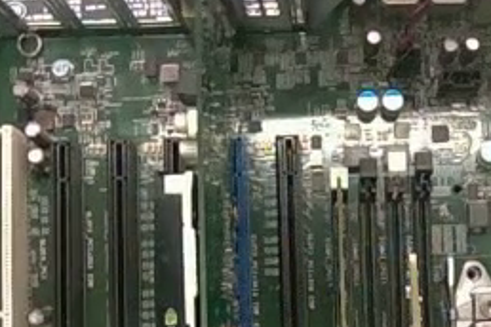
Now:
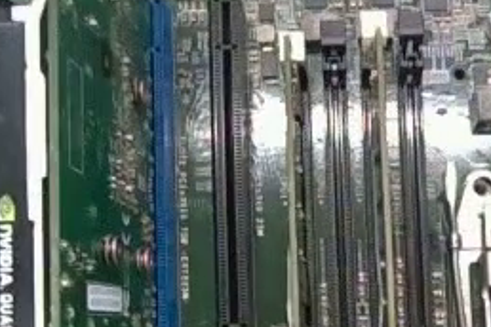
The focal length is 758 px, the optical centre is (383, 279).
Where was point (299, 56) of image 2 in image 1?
[344, 185]
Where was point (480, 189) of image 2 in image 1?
[471, 275]
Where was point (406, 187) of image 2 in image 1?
[418, 274]
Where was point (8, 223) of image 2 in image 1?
[173, 326]
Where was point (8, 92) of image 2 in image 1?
[171, 241]
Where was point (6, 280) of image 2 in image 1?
out of view
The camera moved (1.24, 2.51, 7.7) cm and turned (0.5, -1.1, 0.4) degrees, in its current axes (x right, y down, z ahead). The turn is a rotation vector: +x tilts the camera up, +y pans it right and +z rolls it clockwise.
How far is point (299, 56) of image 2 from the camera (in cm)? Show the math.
Match in image 1: (344, 185)
Lens distortion: small
Without the rotation = (344, 185) rotated by (-0.5, 1.1, -0.4) degrees = (358, 192)
Parallax in y = 192 − 56 = 136 px
Pixels from centre = 192 − 279 = -87 px
Depth = (focal length × move down − pixels from centre × move ahead) / parallax = (758 × 2.51 − (-87) × 7.7) / 136 = (1902.58 − (-669.9)) / 136 = 2572.48 / 136 = 18.9 cm
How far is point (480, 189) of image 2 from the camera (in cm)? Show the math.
Match in image 1: (471, 275)
Lens distortion: small
Without the rotation = (471, 275) rotated by (-0.5, 1.1, -0.4) degrees = (486, 281)
Parallax in y = 281 − 189 = 92 px
Pixels from centre = 281 − 279 = 2 px
Depth = (focal length × move down − pixels from centre × move ahead) / parallax = (758 × 2.51 − 2 × 7.7) / 92 = (1902.58 − 15.4) / 92 = 1887.18 / 92 = 20.5 cm
